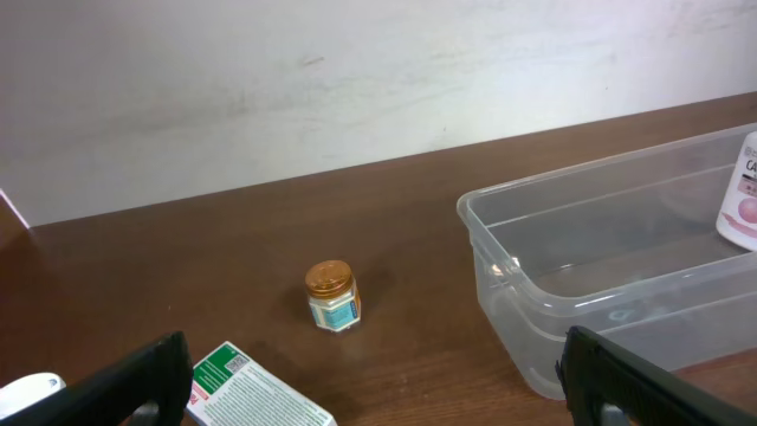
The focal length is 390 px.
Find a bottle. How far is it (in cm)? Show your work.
Pixel: (329, 279)
Edges: (325, 261), (341, 330)
Size in pixels = sqrt((341 - 325)^2 + (330 - 261)^2) = 71 px
Real size ≈ 6.1 cm
Distance = focal length * real size / size in pixels = 390 * 6.1 / 71 = 33.5 cm
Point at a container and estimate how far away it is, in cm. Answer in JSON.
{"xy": [603, 255], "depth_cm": 35.6}
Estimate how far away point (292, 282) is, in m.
0.404
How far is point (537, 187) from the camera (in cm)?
30.3
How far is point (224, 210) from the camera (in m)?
0.577
